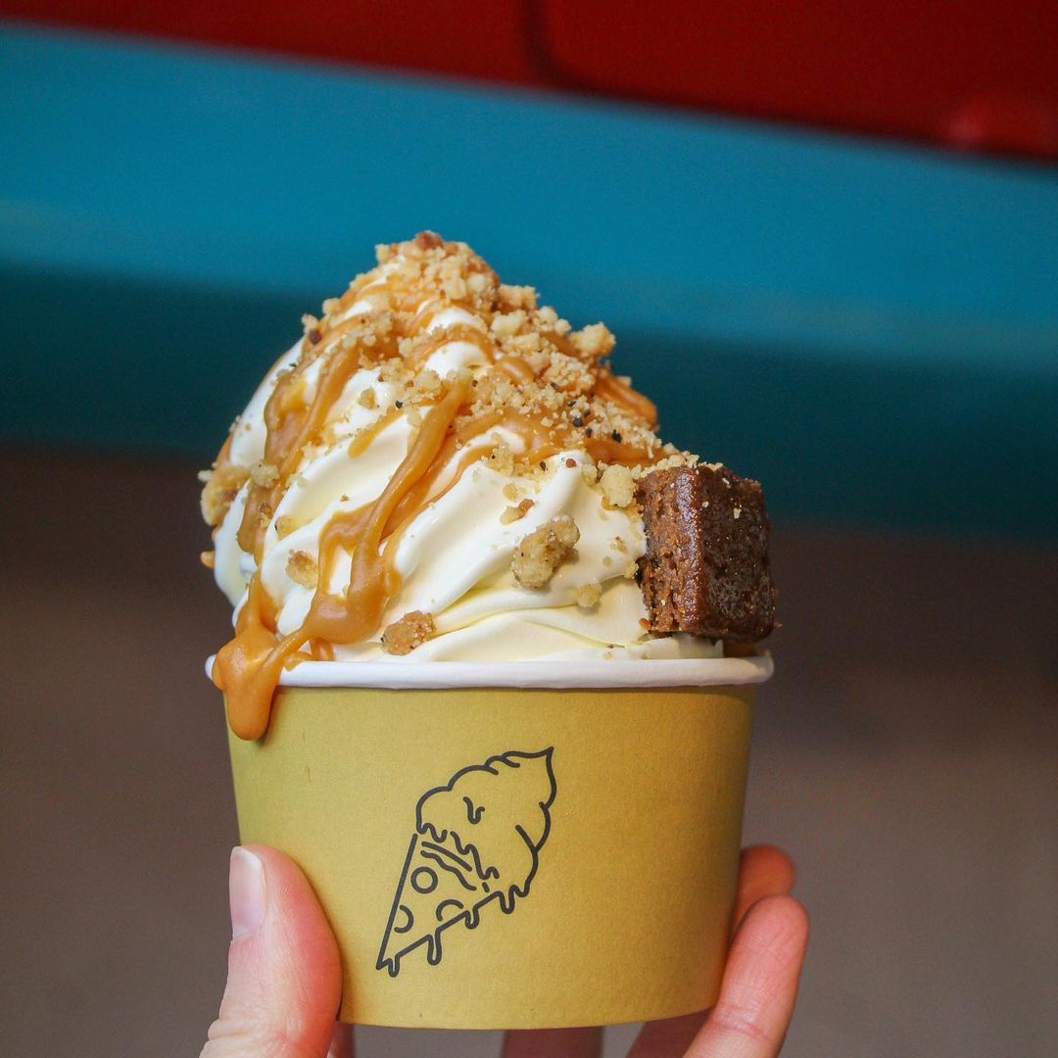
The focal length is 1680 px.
the white ice cream swirl at pixel <445, 524> depth (millimeters):
273
width of the white ice cream swirl at pixel <445, 524> in scene (millimeters):
88
the ice cream cup at pixel <510, 831> width, estimated (millimeters):
83
true width of the chocolate brownie chunk (millimeters):
21
